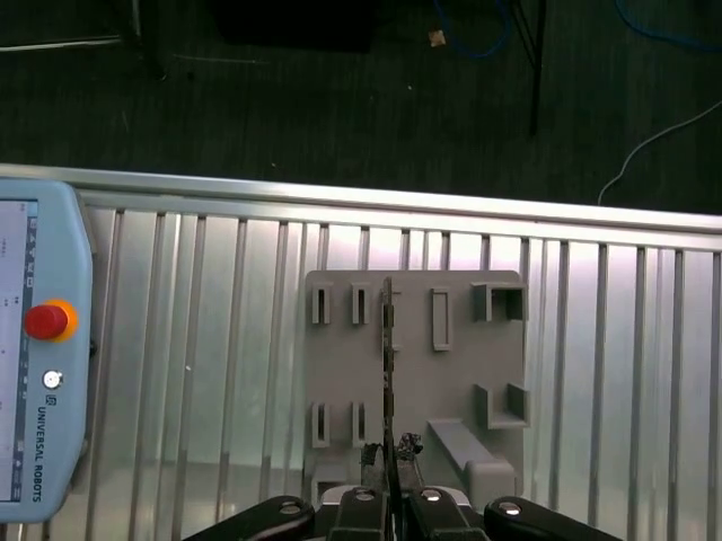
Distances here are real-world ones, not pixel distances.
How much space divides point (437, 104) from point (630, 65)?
608 mm

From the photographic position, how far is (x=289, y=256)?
43.2 centimetres

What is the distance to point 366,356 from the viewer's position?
422 mm

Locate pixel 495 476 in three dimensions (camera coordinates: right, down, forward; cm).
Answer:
(8.7, 12.8, 28.4)

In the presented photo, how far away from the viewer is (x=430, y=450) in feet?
1.377

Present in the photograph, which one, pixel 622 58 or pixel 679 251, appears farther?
pixel 622 58

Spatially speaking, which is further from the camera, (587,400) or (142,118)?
(142,118)

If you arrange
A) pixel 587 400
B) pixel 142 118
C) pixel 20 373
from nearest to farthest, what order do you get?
pixel 20 373
pixel 587 400
pixel 142 118

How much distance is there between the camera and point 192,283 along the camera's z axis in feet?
1.401

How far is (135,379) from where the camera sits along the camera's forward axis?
16.52 inches

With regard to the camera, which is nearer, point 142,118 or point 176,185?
point 176,185

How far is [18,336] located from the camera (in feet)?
1.258

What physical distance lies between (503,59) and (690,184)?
26.18 inches

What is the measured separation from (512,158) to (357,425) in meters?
1.090

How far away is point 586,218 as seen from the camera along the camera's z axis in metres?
0.442

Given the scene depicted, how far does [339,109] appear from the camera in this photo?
1.262 metres

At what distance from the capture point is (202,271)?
428 mm

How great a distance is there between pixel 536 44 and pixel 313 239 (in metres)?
1.044

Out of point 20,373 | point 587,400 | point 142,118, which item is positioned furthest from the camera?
point 142,118

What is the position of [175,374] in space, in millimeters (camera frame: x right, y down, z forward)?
(-174, 93, 421)

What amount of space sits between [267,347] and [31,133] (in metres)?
1.256

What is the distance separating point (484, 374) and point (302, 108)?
1046 millimetres

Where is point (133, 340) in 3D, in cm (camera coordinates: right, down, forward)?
(-21.4, 6.1, 42.1)
